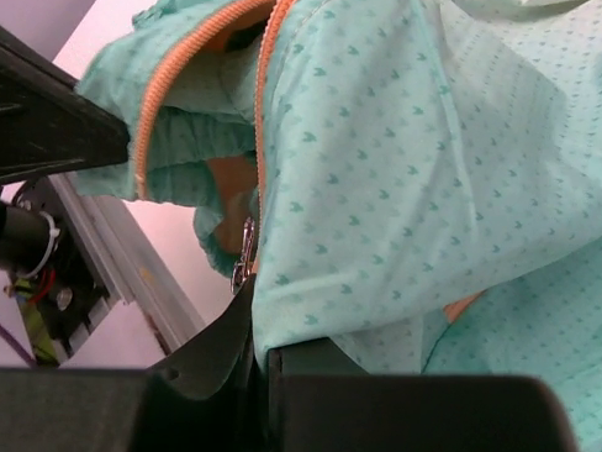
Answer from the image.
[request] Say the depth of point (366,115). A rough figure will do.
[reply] 13 cm
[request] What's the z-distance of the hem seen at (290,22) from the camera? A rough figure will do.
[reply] 13 cm
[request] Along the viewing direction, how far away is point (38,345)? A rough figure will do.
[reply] 44 cm
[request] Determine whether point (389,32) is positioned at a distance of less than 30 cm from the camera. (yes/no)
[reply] yes
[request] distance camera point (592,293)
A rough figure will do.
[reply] 23 cm
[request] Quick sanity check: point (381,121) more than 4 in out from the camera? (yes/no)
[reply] yes
